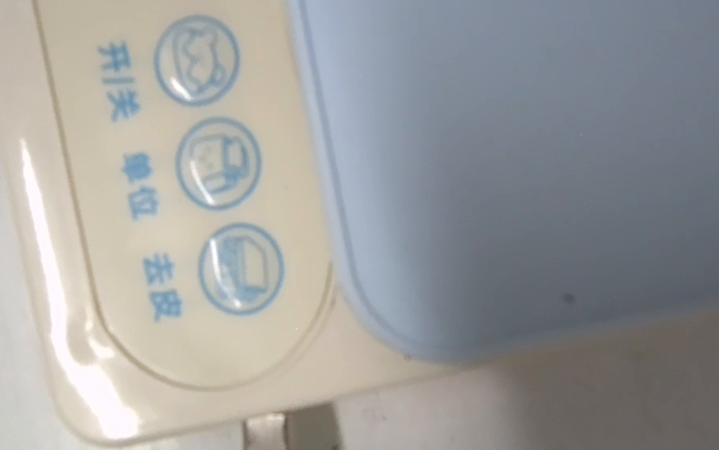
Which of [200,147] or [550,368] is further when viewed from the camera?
[550,368]

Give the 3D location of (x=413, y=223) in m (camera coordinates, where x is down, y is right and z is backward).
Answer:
(0.000, 0.007, -0.075)

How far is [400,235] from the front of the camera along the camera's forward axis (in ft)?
0.245

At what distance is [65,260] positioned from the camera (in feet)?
0.243

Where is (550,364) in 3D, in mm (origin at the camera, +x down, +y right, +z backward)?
(23, 33, -99)

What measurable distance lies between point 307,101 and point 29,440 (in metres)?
0.075

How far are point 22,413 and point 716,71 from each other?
0.394 feet

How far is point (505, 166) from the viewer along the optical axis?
0.257 feet

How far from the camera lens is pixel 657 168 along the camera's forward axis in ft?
0.268

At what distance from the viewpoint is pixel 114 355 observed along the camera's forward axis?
2.91 inches

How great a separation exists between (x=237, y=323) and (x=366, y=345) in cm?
1.9

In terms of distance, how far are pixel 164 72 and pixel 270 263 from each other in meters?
0.031

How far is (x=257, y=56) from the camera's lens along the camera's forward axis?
0.080m

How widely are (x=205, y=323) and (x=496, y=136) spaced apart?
0.156 feet

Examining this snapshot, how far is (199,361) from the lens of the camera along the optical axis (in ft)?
0.247

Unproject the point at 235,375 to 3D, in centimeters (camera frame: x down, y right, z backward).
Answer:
(2.1, -1.9, -7.6)

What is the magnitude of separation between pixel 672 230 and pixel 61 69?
9.0 cm

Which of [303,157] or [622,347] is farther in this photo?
[622,347]

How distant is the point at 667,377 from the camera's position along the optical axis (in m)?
0.102

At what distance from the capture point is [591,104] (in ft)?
0.266

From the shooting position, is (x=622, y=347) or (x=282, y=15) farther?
(x=622, y=347)
